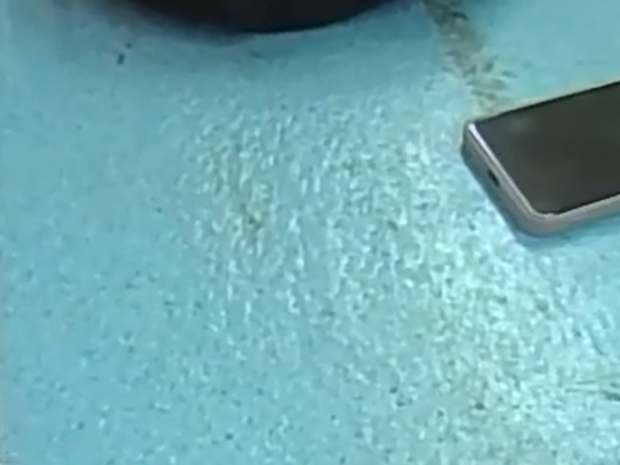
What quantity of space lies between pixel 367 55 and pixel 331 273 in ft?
0.509

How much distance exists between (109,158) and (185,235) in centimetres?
6.1

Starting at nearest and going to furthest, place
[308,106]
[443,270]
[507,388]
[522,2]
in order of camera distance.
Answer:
[507,388] < [443,270] < [308,106] < [522,2]

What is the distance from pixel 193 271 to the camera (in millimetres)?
440

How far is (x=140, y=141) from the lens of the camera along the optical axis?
0.497m

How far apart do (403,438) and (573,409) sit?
67 mm

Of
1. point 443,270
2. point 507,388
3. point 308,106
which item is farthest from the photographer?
point 308,106

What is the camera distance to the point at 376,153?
1.606ft

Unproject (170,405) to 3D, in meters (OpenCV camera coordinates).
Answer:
(-0.052, 0.065, 0.396)

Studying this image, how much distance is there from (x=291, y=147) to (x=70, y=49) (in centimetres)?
13.6

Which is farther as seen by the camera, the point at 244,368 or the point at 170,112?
the point at 170,112

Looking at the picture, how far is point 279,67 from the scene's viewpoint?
538 millimetres

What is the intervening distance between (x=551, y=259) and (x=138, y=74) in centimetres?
23.2

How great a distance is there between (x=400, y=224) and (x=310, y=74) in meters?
0.114

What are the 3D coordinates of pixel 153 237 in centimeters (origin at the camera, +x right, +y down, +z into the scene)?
(-6.6, 0.2, 45.7)

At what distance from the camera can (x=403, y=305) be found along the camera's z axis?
0.424 meters

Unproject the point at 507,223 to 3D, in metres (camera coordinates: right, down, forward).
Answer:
(0.089, -0.004, 0.453)

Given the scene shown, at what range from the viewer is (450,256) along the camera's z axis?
17.34 inches

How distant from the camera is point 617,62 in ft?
1.712

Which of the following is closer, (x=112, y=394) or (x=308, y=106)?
(x=112, y=394)

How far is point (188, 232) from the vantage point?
45.7 centimetres

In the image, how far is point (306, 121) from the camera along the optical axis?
504mm
